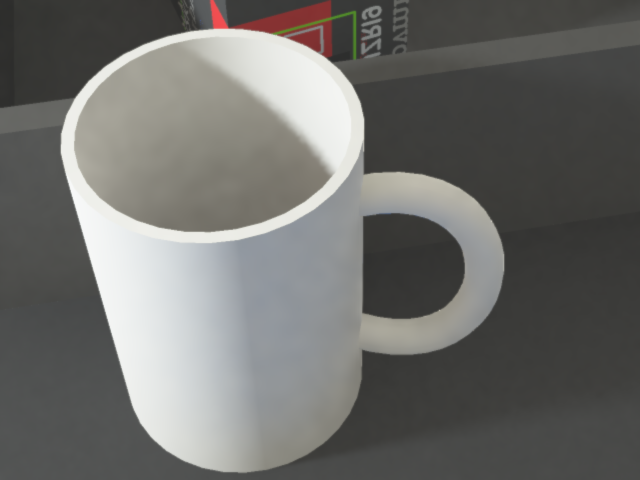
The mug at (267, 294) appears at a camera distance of 259 millimetres.
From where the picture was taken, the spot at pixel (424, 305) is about 355 millimetres away.
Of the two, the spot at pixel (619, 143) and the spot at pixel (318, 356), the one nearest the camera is the spot at pixel (318, 356).
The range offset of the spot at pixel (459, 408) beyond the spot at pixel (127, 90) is 47 millimetres.
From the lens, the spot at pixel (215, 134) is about 310 millimetres away.
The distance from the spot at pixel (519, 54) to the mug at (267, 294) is 111 millimetres.
